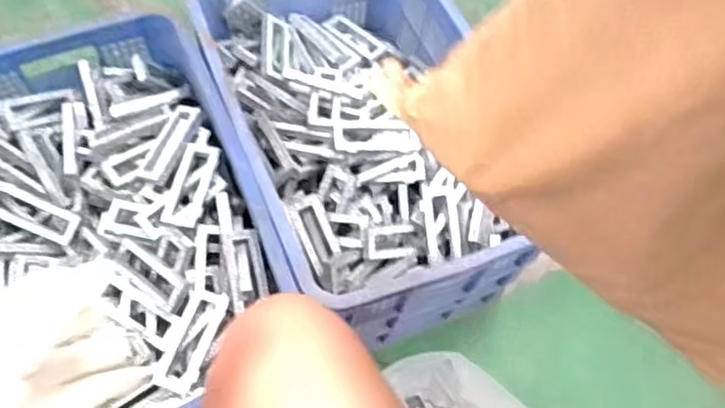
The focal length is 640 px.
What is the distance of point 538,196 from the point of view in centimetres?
33.1

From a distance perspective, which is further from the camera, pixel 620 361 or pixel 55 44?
pixel 620 361

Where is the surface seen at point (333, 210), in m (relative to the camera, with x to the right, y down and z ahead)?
(-0.039, 0.009, 0.856)

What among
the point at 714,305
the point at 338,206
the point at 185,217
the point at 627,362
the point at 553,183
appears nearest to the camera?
the point at 553,183

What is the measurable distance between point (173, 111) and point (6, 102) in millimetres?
216

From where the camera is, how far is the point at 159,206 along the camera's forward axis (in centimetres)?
78.2

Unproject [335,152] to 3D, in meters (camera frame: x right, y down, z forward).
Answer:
(-0.036, -0.069, 0.841)

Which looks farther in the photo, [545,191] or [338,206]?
[338,206]

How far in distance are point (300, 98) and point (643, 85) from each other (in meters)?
0.698

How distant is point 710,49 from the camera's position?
0.202 meters

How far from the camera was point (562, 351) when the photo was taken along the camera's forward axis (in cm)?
99.1

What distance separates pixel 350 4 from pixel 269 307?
70.3 centimetres

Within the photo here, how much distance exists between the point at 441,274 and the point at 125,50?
1.753 ft

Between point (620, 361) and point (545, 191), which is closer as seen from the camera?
point (545, 191)

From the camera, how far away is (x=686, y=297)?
347mm

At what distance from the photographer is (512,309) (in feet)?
3.329

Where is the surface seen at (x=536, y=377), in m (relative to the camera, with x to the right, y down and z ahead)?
(0.267, 0.267, 0.996)

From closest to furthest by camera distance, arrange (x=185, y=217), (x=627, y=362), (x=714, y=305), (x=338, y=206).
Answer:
(x=714, y=305)
(x=185, y=217)
(x=338, y=206)
(x=627, y=362)

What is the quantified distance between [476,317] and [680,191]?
794mm

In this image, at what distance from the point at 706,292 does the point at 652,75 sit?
0.523 ft

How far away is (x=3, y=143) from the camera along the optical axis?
2.584 feet

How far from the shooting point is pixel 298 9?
1.017 metres

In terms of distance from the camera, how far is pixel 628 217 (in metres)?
0.287
